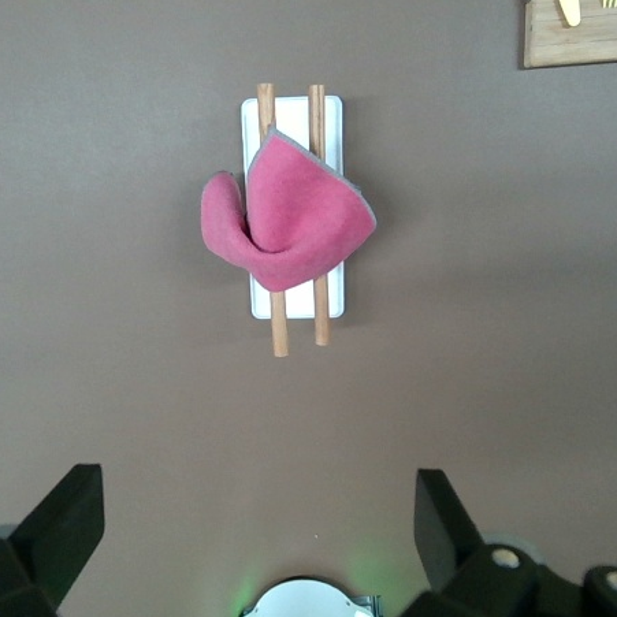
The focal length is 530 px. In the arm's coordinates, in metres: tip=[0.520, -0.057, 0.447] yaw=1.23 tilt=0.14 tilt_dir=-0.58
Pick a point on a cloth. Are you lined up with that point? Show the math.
Cloth: at (309, 216)
Going straight down, the gripper lands at: (294, 286)
Offset right in the image: about 0.015 m
Offset up in the image: about 0.063 m
Image right, in the arm's axes = (cos(yaw), sin(yaw)) = (cos(1.23), sin(1.23)) = (0.334, 0.942)
Image up, in the arm's axes = (-sin(yaw), cos(yaw)) = (-0.942, 0.334)
Move = offset right * image right + offset up * image up = 0.015 * (0.334, 0.942) + 0.063 * (-0.942, 0.334) = (-0.054, 0.035) m
Goal = tip + move = (0.520, -0.057) + (-0.054, 0.035) = (0.466, -0.022) m
Distance to move = sqrt((-0.054)^2 + 0.035^2) = 0.064 m
Lined up (within 0.02 m)? 0.064 >= 0.02, so no
